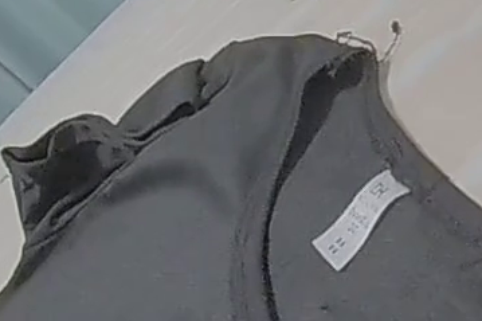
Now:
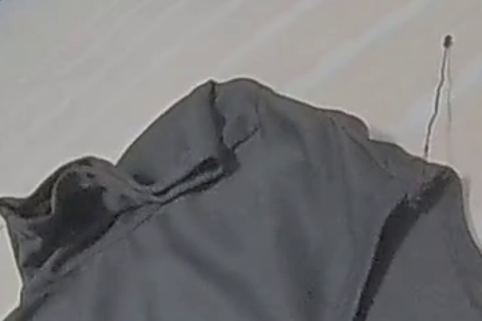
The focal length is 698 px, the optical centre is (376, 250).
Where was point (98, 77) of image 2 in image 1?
hidden
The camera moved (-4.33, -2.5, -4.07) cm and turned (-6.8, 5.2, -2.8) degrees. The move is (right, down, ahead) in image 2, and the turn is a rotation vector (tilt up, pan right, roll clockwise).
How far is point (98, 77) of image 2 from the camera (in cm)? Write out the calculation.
In image 1: hidden, so can't triangulate
Estimated depth: about 56.1 cm
